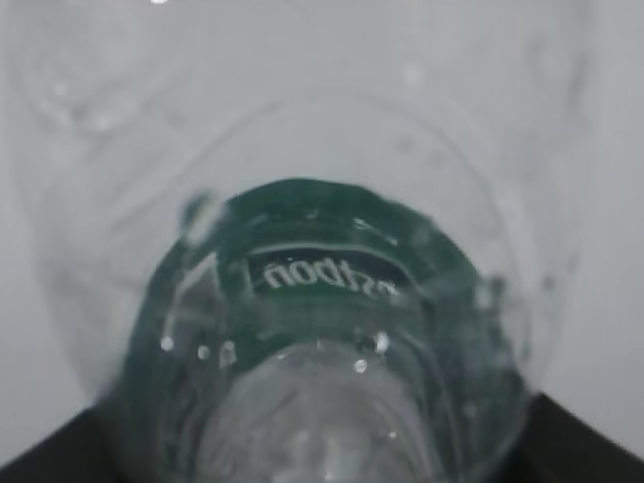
Input: Which is closer: the surface at [623, 24], the surface at [572, 307]? Format: JSON
Output: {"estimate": "surface at [572, 307]"}
Input: is the surface at [570, 293] further away than 0.12 m from cam
Format: JSON
Output: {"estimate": true}
Input: Estimate how far from the lens the surface at [594, 260] is. Give it in meters. Format: JSON
Output: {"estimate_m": 0.196}
Input: Please estimate how far the surface at [0, 396] lies from the surface at [572, 307]. Give it in meters. Format: JSON
Output: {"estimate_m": 0.165}
Input: Is the surface at [556, 382] at a shallower depth than the surface at [13, 216]? Format: JSON
Output: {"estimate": true}
Input: Please report the distance between the lens and the surface at [0, 396]. Give it in meters. Format: JSON
Output: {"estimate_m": 0.174}
